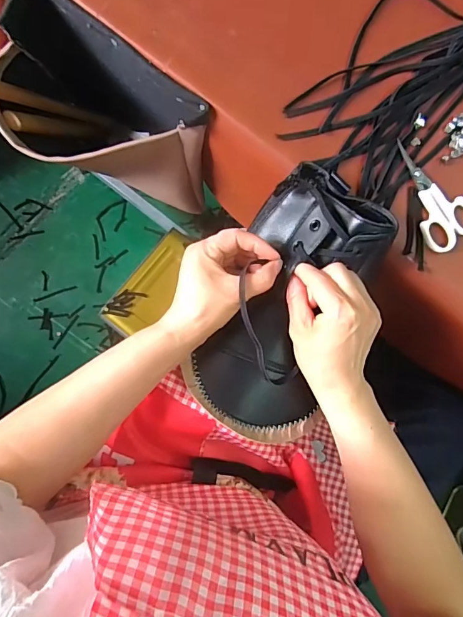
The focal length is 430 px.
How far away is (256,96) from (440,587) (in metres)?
0.454

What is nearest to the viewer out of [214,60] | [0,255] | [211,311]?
[211,311]

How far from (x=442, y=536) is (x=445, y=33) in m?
0.486

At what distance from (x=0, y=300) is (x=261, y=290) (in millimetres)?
904

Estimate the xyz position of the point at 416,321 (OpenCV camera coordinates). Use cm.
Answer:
(27.9, 1.9, 65.3)

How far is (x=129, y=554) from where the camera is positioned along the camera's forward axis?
0.217m

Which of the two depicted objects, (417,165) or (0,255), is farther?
(0,255)

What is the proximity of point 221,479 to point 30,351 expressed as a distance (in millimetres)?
804

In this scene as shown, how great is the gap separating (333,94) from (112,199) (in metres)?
0.786

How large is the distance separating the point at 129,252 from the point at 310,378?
32.45 inches

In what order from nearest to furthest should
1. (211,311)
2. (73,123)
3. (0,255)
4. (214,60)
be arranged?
(211,311) → (214,60) → (73,123) → (0,255)

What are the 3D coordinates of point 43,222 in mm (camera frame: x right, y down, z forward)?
(-477, -218, 1094)

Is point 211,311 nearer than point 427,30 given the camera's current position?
Yes

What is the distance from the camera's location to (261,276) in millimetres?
377

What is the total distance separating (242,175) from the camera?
1.577 ft

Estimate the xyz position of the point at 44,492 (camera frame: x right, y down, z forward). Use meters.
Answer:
(-0.146, 0.144, 0.336)

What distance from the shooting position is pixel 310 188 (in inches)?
15.16

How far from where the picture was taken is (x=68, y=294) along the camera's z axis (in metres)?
1.076

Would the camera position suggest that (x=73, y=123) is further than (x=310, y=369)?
Yes

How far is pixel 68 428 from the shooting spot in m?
0.336

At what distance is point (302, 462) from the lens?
457 mm

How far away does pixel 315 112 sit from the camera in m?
0.424

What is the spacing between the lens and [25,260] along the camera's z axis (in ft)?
3.540
